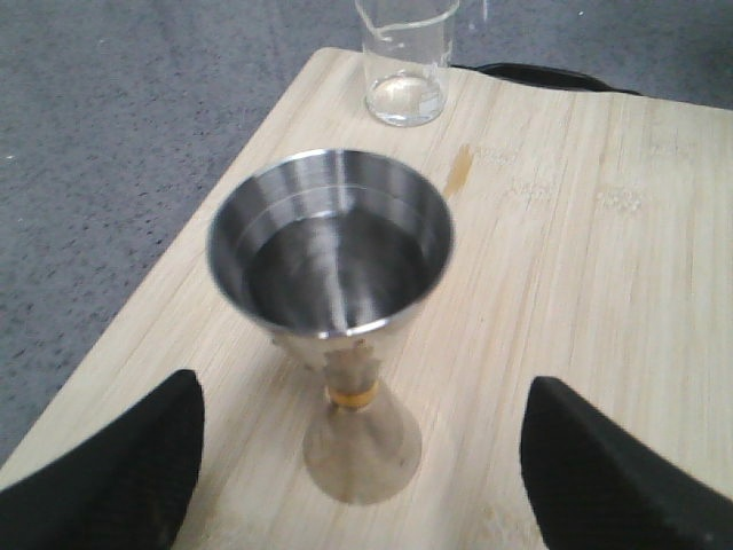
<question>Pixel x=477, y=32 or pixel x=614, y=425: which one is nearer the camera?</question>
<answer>Pixel x=614, y=425</answer>
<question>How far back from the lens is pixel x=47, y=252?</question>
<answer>287 mm</answer>
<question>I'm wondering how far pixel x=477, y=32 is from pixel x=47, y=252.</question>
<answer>304 mm</answer>
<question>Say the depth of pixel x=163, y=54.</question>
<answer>399 mm</answer>
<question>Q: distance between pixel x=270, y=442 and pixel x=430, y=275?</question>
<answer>119 mm</answer>
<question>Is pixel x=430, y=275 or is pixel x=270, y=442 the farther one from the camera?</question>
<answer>Pixel x=270, y=442</answer>
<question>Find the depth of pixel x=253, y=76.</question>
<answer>377 mm</answer>
